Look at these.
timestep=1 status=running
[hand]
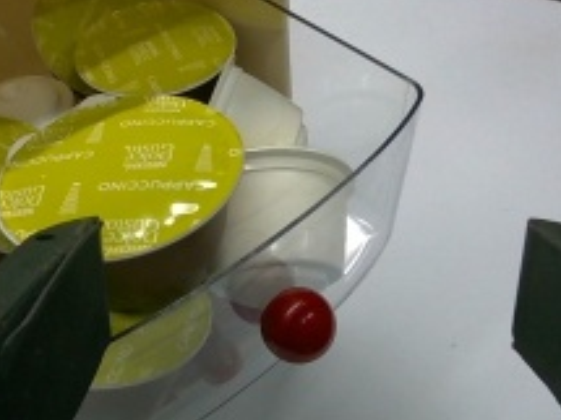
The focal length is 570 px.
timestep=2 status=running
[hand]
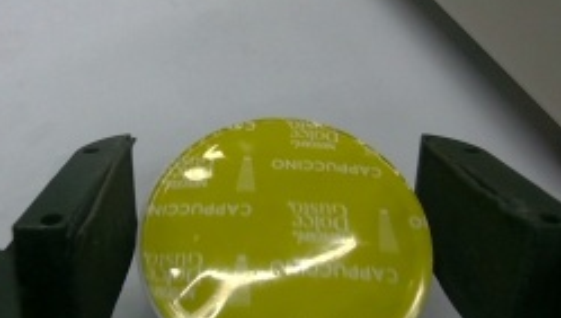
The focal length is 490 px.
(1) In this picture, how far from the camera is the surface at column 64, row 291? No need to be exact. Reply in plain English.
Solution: The distance from the camera to the surface at column 64, row 291 is 3 in.
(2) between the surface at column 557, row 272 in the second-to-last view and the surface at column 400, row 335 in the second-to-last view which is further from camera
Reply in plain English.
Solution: As for the surface at column 557, row 272 in the second-to-last view and the surface at column 400, row 335 in the second-to-last view, the farther away is the surface at column 400, row 335 in the second-to-last view.
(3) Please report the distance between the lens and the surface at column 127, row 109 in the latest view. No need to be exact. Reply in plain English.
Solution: The surface at column 127, row 109 in the latest view lies at roughly 6 in from the camera.
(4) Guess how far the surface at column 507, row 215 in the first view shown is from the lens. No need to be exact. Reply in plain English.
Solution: The surface at column 507, row 215 in the first view shown sits 13 in from the camera.
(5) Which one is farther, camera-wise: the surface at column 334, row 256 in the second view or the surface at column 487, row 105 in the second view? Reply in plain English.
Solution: Given the surface at column 334, row 256 in the second view and the surface at column 487, row 105 in the second view, the farther one from the lens is the surface at column 487, row 105 in the second view.
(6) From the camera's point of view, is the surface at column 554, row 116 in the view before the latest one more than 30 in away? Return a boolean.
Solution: False
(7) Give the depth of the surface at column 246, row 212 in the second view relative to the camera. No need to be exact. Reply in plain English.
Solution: The surface at column 246, row 212 in the second view appears at a camera distance of 3 in.
